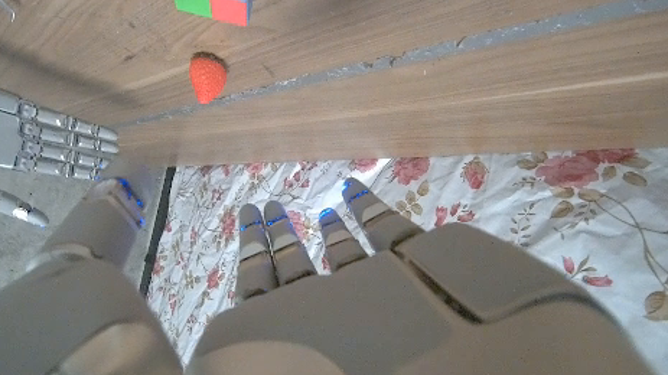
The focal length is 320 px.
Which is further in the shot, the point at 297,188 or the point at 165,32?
the point at 297,188

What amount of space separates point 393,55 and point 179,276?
773mm

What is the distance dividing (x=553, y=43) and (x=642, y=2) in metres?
0.051

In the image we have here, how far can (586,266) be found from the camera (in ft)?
1.355

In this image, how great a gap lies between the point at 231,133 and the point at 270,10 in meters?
0.338

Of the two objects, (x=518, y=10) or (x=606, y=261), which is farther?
(x=606, y=261)

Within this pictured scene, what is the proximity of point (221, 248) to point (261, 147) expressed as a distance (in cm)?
27.8

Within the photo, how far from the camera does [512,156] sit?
50.6 cm

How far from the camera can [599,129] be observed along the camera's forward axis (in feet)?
1.358

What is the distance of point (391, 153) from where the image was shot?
0.573 meters

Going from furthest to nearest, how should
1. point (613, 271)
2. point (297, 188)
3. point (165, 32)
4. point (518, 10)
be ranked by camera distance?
point (297, 188) → point (613, 271) → point (165, 32) → point (518, 10)

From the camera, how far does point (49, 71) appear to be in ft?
1.404

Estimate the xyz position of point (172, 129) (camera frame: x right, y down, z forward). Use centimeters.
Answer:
(-31.9, -10.5, 60.0)

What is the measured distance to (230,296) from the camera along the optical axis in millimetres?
707

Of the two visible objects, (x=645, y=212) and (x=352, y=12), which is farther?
(x=645, y=212)

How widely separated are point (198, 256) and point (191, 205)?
0.473 feet

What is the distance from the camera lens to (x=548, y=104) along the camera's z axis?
374 millimetres

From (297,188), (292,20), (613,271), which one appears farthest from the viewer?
(297,188)

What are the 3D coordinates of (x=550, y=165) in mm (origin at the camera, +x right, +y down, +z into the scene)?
(285, -26, 480)

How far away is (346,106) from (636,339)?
0.383 m

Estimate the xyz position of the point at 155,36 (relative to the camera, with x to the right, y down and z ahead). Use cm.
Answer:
(-19.2, -14.8, 32.7)

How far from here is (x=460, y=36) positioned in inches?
11.40

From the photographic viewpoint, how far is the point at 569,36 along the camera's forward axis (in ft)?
0.918
